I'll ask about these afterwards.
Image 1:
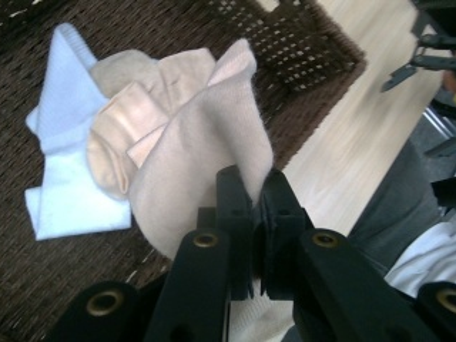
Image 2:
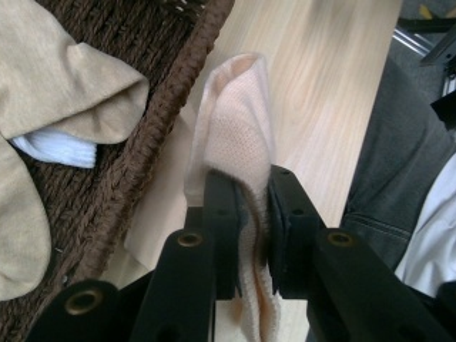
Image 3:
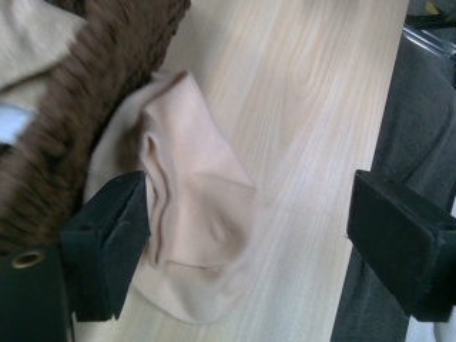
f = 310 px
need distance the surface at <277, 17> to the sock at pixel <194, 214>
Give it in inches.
6.2 in
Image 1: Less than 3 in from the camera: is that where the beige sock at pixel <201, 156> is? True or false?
false
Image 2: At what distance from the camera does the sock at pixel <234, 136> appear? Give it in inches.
3.7 in
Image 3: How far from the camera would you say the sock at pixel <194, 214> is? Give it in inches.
7.3 in
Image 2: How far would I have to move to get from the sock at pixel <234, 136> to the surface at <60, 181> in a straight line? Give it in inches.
5.8 in
